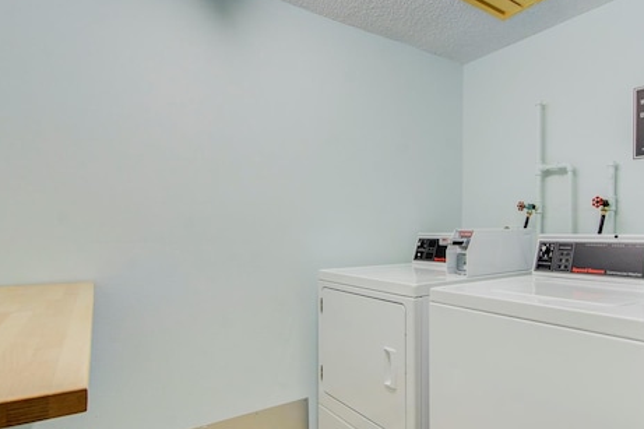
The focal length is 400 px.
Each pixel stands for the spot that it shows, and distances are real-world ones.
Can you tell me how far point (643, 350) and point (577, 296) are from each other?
36cm

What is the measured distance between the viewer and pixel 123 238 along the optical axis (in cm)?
173

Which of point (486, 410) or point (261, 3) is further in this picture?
point (261, 3)

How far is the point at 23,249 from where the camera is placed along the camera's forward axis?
5.14 ft

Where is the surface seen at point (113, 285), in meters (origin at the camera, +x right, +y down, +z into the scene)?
(-0.85, 0.29, 1.71)

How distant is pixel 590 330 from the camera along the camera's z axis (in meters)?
0.97

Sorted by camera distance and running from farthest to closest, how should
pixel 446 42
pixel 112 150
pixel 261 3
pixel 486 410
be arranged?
pixel 446 42 → pixel 261 3 → pixel 112 150 → pixel 486 410

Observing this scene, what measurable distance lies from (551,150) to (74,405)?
249 centimetres

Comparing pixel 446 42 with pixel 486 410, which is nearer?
pixel 486 410

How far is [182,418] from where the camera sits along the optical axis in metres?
1.83

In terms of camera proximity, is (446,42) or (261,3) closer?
(261,3)

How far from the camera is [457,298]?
132 centimetres

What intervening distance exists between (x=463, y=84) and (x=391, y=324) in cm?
201

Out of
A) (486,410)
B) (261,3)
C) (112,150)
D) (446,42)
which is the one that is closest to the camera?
(486,410)

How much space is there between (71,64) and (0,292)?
89 centimetres

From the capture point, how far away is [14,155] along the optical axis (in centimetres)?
156

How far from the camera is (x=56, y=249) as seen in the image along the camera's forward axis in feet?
5.30

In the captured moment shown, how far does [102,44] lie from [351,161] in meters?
1.31

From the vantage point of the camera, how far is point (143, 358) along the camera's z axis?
176 cm

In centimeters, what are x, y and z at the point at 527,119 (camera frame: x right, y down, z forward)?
(127, -59, 240)

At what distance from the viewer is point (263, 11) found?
6.79 feet

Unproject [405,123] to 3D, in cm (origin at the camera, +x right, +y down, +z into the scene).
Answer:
(55, -59, 256)

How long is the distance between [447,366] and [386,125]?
1.56 meters
